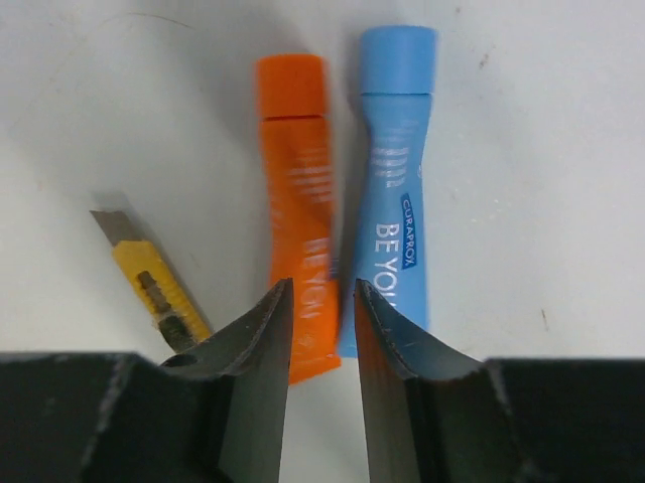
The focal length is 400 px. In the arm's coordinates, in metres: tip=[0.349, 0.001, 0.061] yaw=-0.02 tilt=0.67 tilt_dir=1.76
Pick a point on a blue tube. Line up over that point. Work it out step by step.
Blue tube: pixel (396, 171)
Where the gripper would land: (337, 258)
Offset right in the image ≈ 0.025 m
Offset up in the image ≈ 0.039 m
Image right, in the arm's axes = (cos(yaw), sin(yaw)) = (cos(-0.02), sin(-0.02)) = (1.000, -0.020)
Image up, in the arm's axes = (-sin(yaw), cos(yaw)) = (0.020, 1.000)
Move = offset right * image right + offset up * image up = 0.025 * (1.000, -0.020) + 0.039 * (0.020, 1.000) = (0.026, 0.038) m
Target = tip + move = (0.349, 0.001) + (0.026, 0.038) = (0.375, 0.039) m
Distance to move = sqrt(0.026^2 + 0.038^2) = 0.046 m
Already lined up (within 0.02 m)? 0.046 >= 0.02, so no
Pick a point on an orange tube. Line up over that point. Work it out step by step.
Orange tube: pixel (297, 191)
Where the gripper would land: (337, 258)
Offset right in the image ≈ -0.015 m
Offset up in the image ≈ 0.031 m
Image right, in the arm's axes = (cos(yaw), sin(yaw)) = (cos(-0.02), sin(-0.02)) = (1.000, -0.020)
Image up, in the arm's axes = (-sin(yaw), cos(yaw)) = (0.020, 1.000)
Move = offset right * image right + offset up * image up = -0.015 * (1.000, -0.020) + 0.031 * (0.020, 1.000) = (-0.014, 0.031) m
Target = tip + move = (0.349, 0.001) + (-0.014, 0.031) = (0.335, 0.032) m
Distance to move = sqrt((-0.014)^2 + 0.031^2) = 0.034 m
Already lined up (within 0.02 m)? 0.034 >= 0.02, so no
